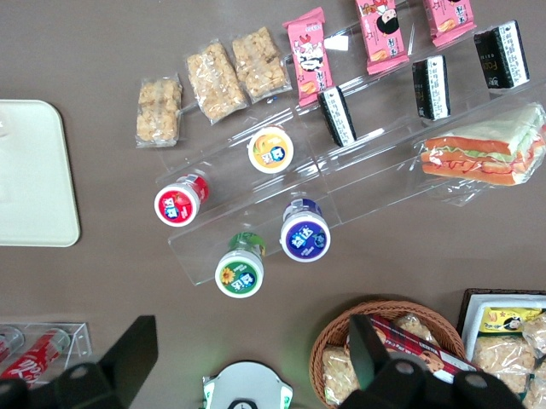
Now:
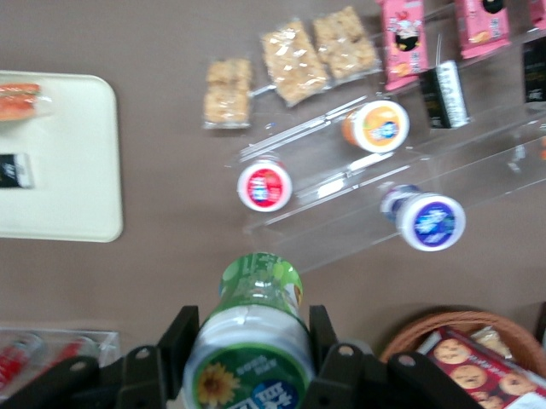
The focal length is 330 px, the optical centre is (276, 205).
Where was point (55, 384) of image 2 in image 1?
on the gripper
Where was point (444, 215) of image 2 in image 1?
[310, 232]
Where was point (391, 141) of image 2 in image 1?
[280, 164]
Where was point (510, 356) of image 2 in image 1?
[431, 338]
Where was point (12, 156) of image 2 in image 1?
out of view
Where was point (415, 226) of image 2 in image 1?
[291, 241]
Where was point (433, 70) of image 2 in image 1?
[324, 95]
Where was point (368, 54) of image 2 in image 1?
[277, 74]
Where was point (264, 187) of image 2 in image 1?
[175, 206]
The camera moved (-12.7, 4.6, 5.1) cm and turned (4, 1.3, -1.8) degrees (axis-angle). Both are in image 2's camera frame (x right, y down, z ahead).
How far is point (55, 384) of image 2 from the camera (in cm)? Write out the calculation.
Same point in image 1: it moves with the camera, so can't triangulate
Depth by eye: about 9.1 cm
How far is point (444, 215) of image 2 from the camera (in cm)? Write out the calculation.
Same point in image 1: (310, 232)
Lens distortion: small
Corrected for the turn = (310, 232) rotated by (-4, -1.3, 1.8) degrees = (301, 256)
Disparity in x = 301 - 444 = -143 px
Pixels from centre = 301 - 276 = 25 px
Depth = (focal length * move right - pixels from centre * move ahead) / disparity = (330 * (-12.7) - 25 * 5.1) / (-143) = (-4191 - 127.5) / (-143) = -4318.5 / (-143) = 30.2 cm
